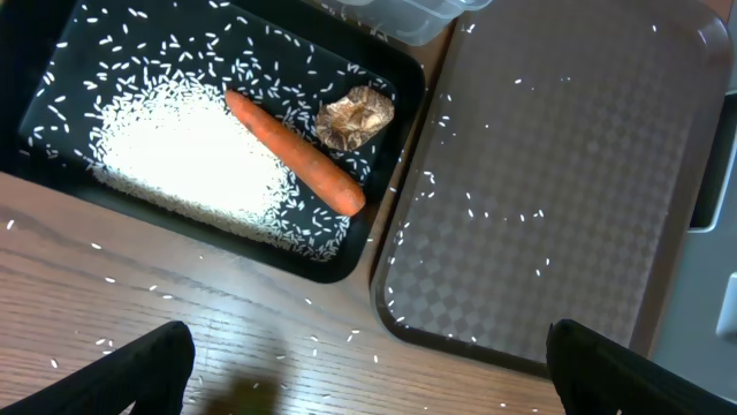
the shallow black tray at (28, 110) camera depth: 10 in
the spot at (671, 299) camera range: 15 in
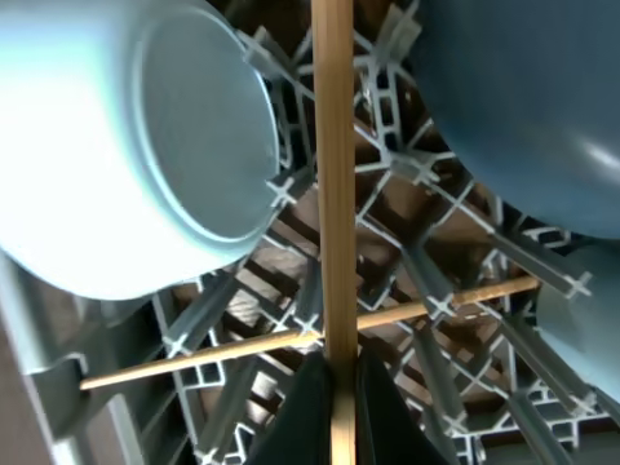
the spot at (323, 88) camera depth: 3 in
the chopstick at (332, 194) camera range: 3 in
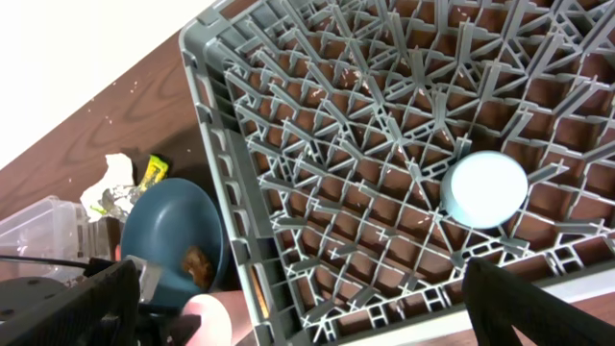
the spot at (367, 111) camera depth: 16 in
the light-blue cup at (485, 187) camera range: 10 in
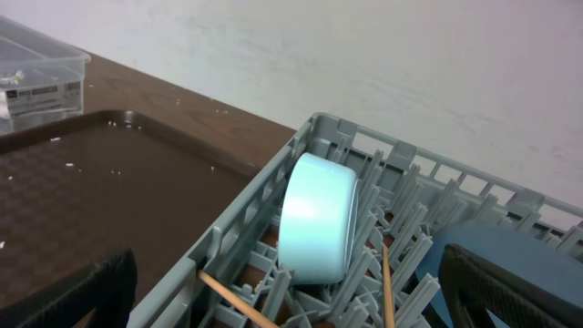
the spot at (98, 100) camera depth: 20 in
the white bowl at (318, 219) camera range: 9 in
